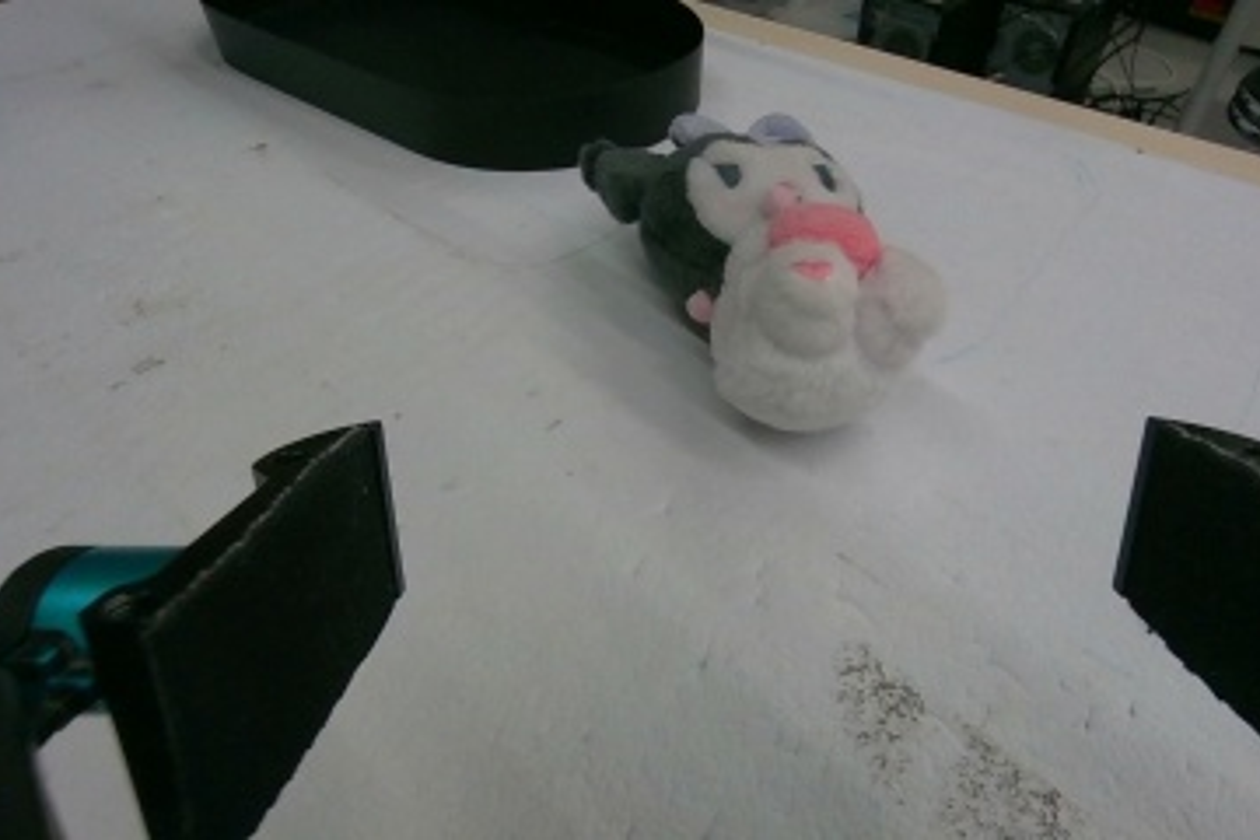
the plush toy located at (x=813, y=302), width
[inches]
~2 in
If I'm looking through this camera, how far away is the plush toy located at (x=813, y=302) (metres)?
~0.16 m
